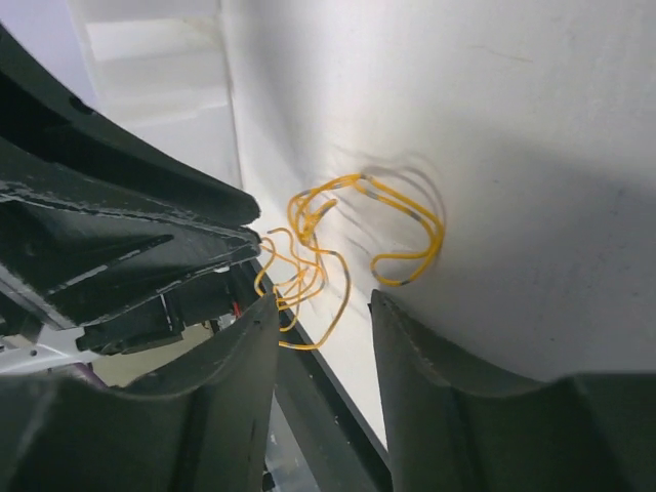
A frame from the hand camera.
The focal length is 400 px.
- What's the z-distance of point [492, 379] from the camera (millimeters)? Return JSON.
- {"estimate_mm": 69}
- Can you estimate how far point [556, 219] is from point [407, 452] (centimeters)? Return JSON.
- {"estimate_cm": 6.6}
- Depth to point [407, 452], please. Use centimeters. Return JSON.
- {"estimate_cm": 10.0}
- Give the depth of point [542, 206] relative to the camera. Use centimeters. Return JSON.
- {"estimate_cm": 8.0}
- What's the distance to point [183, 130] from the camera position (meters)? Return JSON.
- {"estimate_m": 0.256}
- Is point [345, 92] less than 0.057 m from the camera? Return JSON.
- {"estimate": false}
